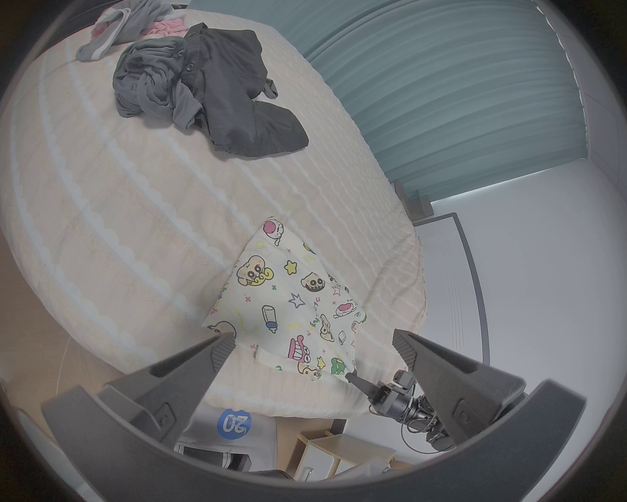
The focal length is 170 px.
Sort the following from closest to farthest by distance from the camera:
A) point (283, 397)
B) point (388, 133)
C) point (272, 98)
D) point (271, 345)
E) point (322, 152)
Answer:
point (271, 345) < point (283, 397) < point (272, 98) < point (322, 152) < point (388, 133)

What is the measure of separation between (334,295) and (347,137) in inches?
32.20

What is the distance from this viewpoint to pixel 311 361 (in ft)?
0.789

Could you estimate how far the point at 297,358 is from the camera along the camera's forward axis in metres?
0.223

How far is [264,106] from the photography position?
1.007 feet

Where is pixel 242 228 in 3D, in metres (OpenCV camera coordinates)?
(-0.113, -0.036, 0.257)

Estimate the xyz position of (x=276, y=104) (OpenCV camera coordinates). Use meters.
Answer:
(-0.106, -0.426, 0.390)

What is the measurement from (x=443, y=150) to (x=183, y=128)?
5.891 ft

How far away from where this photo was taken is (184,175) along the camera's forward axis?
198 millimetres

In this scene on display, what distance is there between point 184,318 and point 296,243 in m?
0.200

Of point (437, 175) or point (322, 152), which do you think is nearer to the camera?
point (322, 152)

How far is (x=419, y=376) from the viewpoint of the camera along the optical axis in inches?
2.48

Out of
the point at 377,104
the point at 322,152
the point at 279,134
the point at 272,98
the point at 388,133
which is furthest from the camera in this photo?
the point at 388,133

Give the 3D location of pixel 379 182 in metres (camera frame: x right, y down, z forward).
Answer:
(0.424, -0.436, 0.993)

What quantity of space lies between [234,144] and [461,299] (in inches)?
51.28

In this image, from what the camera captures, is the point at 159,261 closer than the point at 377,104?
Yes

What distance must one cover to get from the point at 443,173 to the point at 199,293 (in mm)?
1943

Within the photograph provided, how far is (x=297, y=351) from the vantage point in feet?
0.747

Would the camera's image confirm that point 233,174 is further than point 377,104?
No

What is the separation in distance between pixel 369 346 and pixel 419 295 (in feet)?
1.468

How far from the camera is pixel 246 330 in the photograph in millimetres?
201

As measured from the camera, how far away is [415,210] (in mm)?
1477

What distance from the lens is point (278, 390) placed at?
0.769ft
